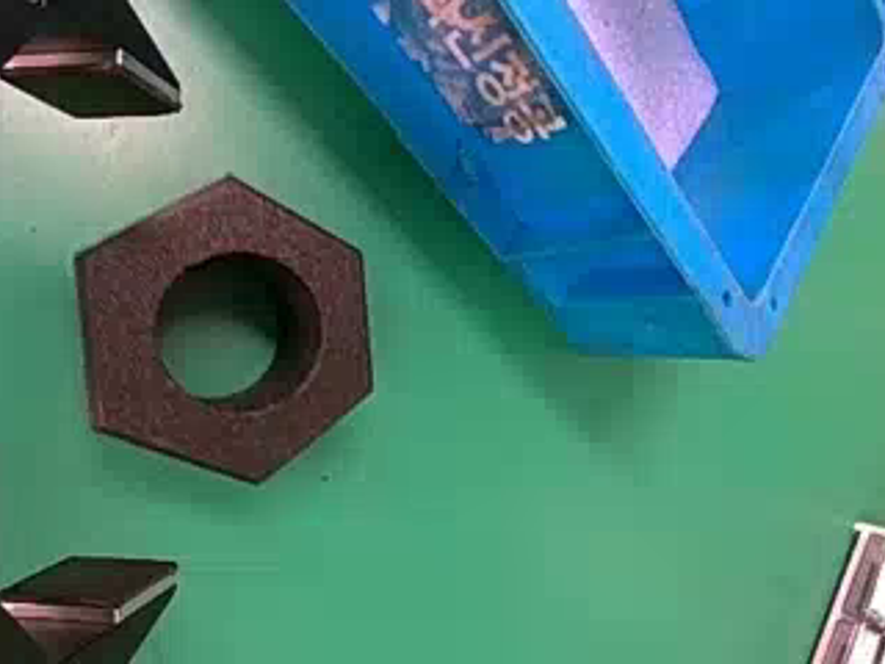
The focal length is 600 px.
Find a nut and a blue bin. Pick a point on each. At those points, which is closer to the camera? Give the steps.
Nut: pixel (123, 325), depth ~ 16.6 cm
Blue bin: pixel (573, 261), depth ~ 27.2 cm
Depths: 16.6 < 27.2
Closer: nut
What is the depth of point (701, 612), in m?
0.396
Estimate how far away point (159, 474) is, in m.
0.219
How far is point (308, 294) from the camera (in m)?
0.202
